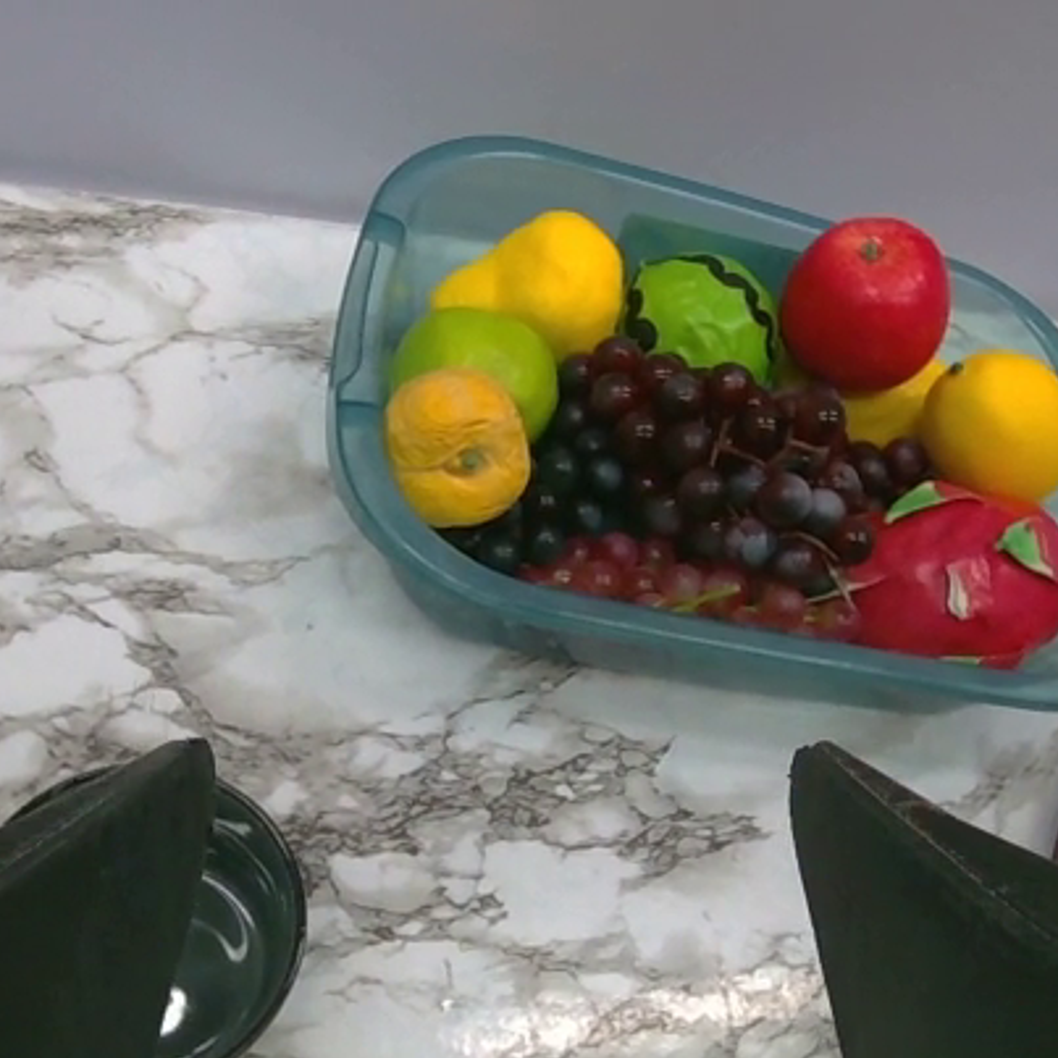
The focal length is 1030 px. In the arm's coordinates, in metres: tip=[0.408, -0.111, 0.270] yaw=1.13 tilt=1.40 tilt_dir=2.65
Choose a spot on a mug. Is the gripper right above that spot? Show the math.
Mug: pixel (234, 975)
Where the gripper would land: (321, 1037)
Gap right in the picture ≈ -0.032 m
Gap up in the picture ≈ 0.018 m
Picture right, in the arm's axes = (cos(yaw), sin(yaw)) = (cos(1.13), sin(1.13)) = (0.427, 0.904)
Picture up, in the arm's axes = (-sin(yaw), cos(yaw)) = (-0.904, 0.427)
Move = gap right × picture right + gap up × picture up = -0.032 × (0.427, 0.904) + 0.018 × (-0.904, 0.427) = (-0.030, -0.021) m
New position = tip + move = (0.408, -0.111) + (-0.030, -0.021) = (0.378, -0.132) m
Distance to move = √((-0.030)² + (-0.021)²) = 0.037 m
Lined up (within 0.02 m)? 0.037 ≥ 0.02, so no
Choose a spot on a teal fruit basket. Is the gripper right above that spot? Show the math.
Teal fruit basket: pixel (458, 195)
Where the gripper would land: (321, 1037)
Gap right in the picture ≈ 0.016 m
Gap up in the picture ≈ 0.349 m
Picture right, in the arm's axes = (cos(yaw), sin(yaw)) = (cos(1.13), sin(1.13)) = (0.427, 0.904)
Picture up, in the arm's axes = (-sin(yaw), cos(yaw)) = (-0.904, 0.427)
Move = gap right × picture right + gap up × picture up = 0.016 × (0.427, 0.904) + 0.349 × (-0.904, 0.427) = (-0.309, 0.163) m
New position = tip + move = (0.408, -0.111) + (-0.309, 0.163) = (0.099, 0.052) m
Distance to move = √((-0.309)² + 0.163²) = 0.349 m
Lined up (within 0.02 m)? 0.349 ≥ 0.02, so no
